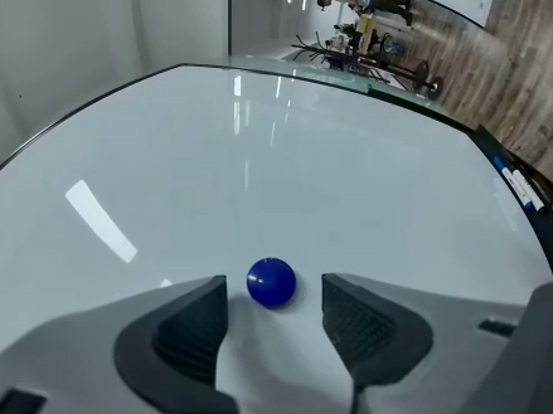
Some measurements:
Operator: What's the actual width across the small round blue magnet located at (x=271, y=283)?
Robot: About 1.2 inches.
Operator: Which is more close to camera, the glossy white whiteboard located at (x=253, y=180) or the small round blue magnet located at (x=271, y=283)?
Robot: The small round blue magnet.
